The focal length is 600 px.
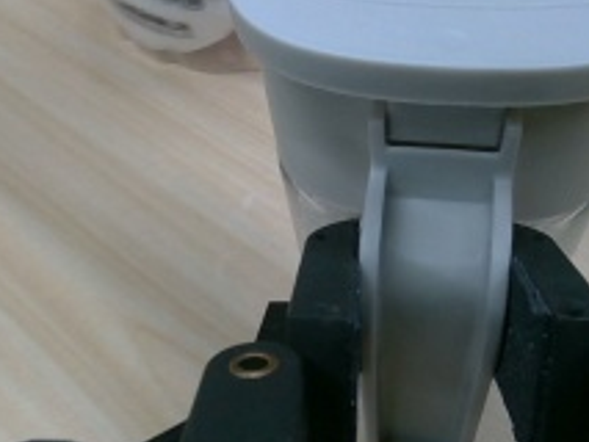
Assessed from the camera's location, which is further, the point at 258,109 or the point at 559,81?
the point at 258,109

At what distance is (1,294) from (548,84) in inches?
7.43

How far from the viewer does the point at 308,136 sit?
3.77 inches

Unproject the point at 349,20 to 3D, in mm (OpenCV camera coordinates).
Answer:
(7, -26, 77)

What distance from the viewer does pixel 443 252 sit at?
8.7 centimetres

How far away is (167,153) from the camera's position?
0.23m

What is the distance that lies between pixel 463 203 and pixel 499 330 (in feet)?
0.07

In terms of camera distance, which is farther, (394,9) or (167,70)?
(167,70)

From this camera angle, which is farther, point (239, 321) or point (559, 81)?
point (239, 321)

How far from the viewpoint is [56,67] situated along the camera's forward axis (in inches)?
10.79

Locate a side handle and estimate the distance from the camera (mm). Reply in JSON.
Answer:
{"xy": [435, 316], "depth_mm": 88}

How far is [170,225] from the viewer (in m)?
0.21

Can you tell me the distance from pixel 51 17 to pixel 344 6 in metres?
0.26

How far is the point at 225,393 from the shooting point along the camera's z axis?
6.7cm

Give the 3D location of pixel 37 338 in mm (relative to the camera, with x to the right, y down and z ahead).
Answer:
(-78, 36, 195)

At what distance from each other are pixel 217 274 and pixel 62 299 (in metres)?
0.05

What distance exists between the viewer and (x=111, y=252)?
0.21 meters

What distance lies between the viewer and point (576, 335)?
0.07 m
